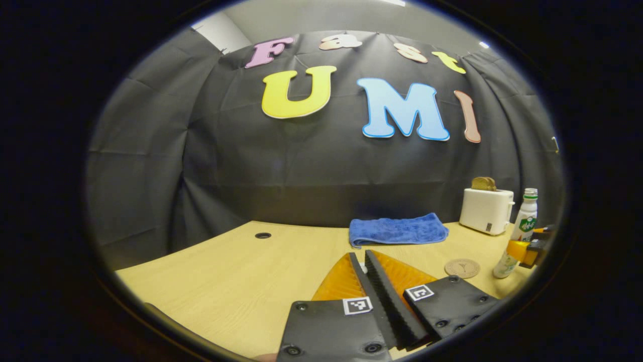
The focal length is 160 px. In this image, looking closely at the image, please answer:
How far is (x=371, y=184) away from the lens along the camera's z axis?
565 millimetres

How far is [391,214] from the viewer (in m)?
0.574

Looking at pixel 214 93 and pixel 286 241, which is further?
pixel 214 93

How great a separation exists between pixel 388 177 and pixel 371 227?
215 millimetres

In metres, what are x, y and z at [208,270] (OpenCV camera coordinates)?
(-0.249, 0.217, 0.231)

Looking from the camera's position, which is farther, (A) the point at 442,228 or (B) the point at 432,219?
(B) the point at 432,219

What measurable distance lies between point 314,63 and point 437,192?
91.6 cm

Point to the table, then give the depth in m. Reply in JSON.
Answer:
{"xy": [226, 271], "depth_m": 0.247}

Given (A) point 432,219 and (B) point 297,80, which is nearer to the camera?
(A) point 432,219

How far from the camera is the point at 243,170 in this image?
616 mm

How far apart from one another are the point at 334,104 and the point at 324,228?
0.568m

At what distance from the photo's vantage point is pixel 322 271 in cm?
29.7

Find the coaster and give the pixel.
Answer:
(462, 268)

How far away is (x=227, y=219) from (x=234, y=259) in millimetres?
438

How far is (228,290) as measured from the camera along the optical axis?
0.611 feet

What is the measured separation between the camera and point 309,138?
59.2 cm

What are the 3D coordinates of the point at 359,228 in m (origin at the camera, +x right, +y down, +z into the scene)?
(0.129, 0.173, 0.502)

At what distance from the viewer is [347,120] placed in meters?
0.569

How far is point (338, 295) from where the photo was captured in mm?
70
